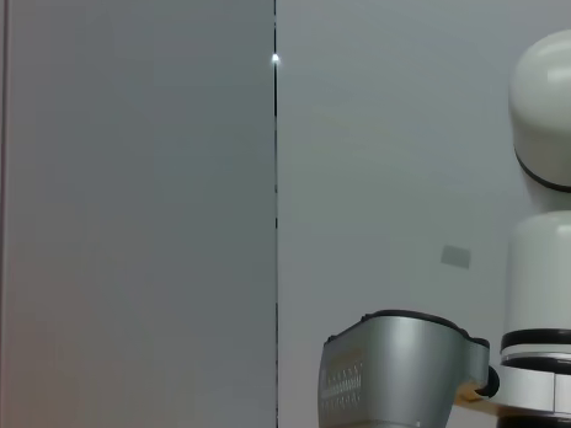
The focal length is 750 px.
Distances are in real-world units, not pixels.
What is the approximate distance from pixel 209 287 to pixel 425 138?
0.297 meters

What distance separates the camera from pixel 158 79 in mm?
650

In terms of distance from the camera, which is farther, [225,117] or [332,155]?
[332,155]

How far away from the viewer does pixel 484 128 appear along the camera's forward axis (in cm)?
82.1

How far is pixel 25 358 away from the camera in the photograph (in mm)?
503

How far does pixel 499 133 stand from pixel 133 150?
0.413 meters

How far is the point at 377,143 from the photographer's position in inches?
33.46

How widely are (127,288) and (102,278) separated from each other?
33 mm

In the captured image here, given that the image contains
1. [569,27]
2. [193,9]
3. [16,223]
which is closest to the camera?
[16,223]

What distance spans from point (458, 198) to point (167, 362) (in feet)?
1.203

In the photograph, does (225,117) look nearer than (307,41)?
Yes

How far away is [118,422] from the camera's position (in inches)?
23.40

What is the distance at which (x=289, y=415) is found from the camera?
869 mm

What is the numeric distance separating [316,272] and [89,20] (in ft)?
1.345

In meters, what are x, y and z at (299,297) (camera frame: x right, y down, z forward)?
(0.016, 0.096, 0.869)

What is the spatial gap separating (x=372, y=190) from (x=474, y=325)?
186mm

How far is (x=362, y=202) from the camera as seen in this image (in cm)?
85.3

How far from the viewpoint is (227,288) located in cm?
76.3

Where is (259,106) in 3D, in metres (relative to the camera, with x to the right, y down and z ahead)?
(-0.030, -0.121, 0.837)

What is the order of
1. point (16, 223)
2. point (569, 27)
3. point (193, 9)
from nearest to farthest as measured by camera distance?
point (16, 223) < point (193, 9) < point (569, 27)

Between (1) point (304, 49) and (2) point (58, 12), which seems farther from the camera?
(1) point (304, 49)

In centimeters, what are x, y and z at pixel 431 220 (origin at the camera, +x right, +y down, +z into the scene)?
(16.3, 0.8, 83.3)

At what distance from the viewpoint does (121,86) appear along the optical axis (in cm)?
60.3
